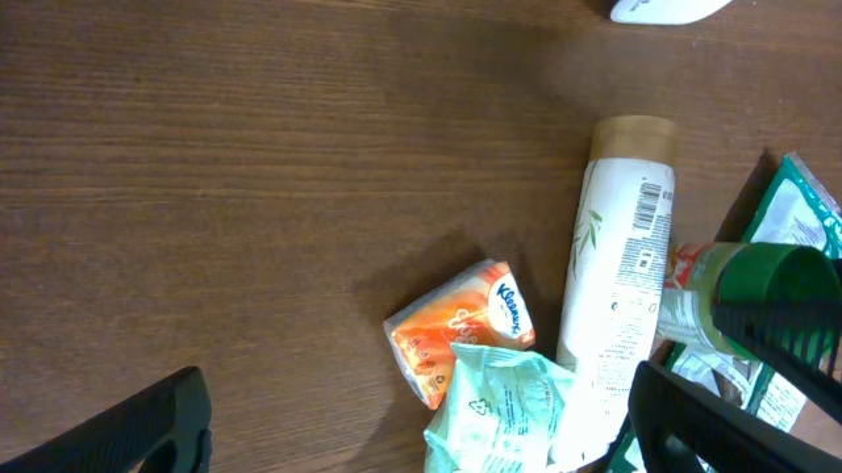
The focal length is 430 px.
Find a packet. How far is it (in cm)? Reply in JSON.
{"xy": [471, 313], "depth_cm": 22.6}
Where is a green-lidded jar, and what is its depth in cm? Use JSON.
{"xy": [761, 273], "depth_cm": 22.1}
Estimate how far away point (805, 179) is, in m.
0.33
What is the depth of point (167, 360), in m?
0.21
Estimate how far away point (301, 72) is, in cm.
22.7
